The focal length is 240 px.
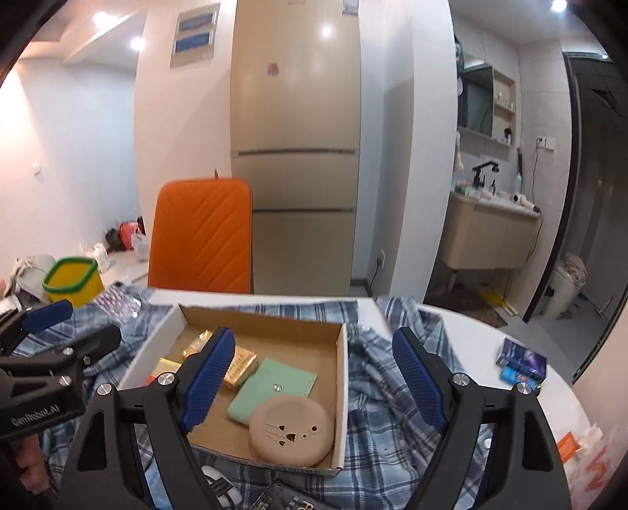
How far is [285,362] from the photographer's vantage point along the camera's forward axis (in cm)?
28.0

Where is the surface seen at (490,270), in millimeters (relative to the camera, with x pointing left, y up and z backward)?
(-1533, -48, -1682)

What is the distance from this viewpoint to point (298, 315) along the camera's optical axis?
0.372m

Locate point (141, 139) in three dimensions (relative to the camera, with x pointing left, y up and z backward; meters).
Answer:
(1.180, 0.858, -1.164)

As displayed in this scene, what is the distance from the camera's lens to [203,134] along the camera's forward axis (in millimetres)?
1211

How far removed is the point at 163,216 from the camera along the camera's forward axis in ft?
1.935

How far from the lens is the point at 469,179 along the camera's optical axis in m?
1.334

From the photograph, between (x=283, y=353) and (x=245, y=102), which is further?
(x=245, y=102)

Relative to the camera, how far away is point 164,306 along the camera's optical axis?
35.6 centimetres

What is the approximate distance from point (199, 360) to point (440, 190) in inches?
46.51

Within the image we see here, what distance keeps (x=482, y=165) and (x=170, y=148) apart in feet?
6.634

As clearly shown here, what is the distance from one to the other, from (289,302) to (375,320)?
14.4cm

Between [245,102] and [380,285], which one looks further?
[380,285]

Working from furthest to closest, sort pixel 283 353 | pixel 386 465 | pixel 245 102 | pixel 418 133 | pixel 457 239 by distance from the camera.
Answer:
pixel 457 239, pixel 418 133, pixel 245 102, pixel 283 353, pixel 386 465

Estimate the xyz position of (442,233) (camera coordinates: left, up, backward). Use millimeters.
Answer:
(-708, 173, -1193)

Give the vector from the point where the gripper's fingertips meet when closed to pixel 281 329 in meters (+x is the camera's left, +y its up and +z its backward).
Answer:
(0.044, -0.048, -0.175)

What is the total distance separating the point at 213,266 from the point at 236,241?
106mm

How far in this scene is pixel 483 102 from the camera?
104.0 cm

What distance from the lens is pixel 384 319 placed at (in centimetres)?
36.7

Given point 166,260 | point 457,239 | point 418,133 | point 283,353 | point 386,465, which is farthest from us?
point 457,239

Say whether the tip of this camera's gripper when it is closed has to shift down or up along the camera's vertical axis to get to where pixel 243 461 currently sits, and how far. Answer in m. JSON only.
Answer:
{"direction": "down", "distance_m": 0.131}

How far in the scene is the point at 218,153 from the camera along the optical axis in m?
1.279

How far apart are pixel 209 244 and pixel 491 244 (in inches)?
55.11

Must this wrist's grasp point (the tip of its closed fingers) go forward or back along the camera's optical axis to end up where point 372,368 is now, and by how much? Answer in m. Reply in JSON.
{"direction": "forward", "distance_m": 0.124}

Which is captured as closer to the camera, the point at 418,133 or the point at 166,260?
the point at 166,260

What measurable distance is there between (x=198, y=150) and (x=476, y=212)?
5.332 feet

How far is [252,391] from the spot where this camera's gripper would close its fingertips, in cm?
16.2
